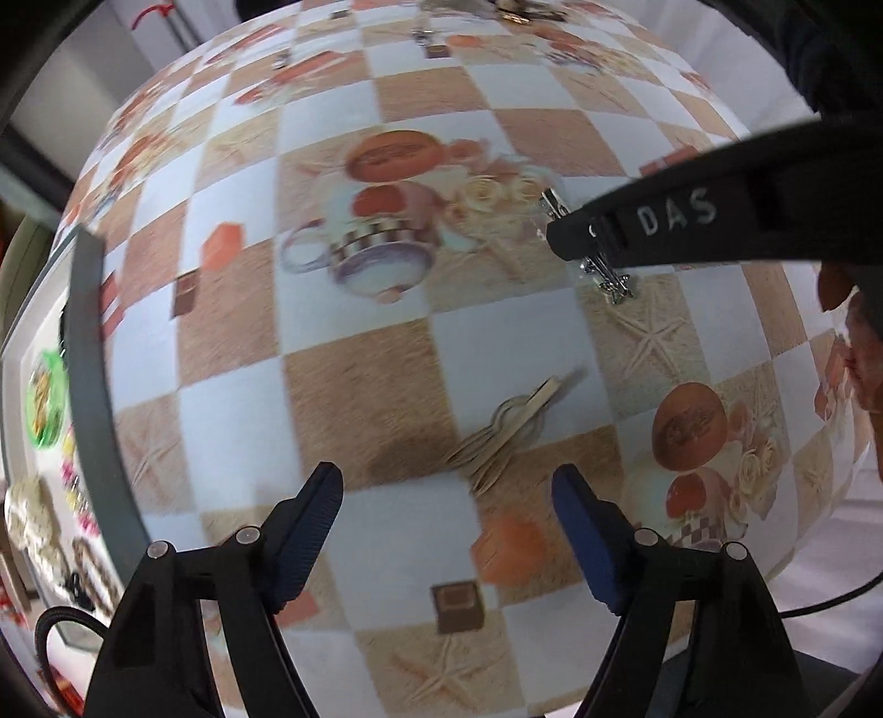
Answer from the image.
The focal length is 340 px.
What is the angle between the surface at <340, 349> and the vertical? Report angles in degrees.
90 degrees

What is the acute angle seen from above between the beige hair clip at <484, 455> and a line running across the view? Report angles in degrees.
43 degrees

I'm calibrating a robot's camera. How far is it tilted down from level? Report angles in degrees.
78 degrees

